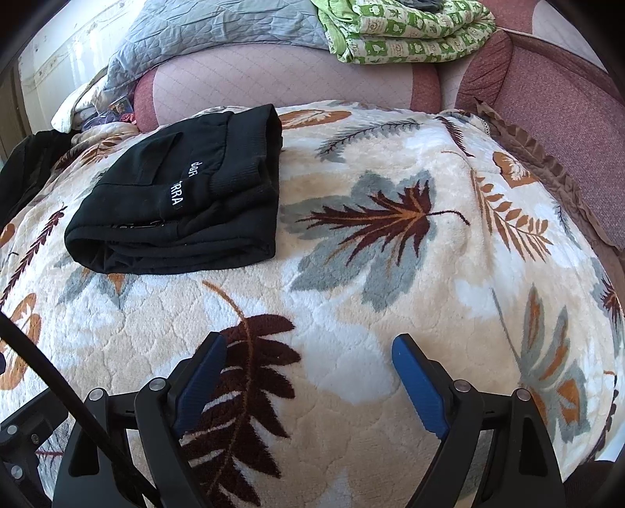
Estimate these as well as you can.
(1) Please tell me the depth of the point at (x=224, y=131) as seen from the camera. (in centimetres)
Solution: Approximately 17.8 centimetres.
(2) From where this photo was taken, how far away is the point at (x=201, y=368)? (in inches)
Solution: Approximately 3.2 inches.
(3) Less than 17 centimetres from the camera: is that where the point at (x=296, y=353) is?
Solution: Yes.
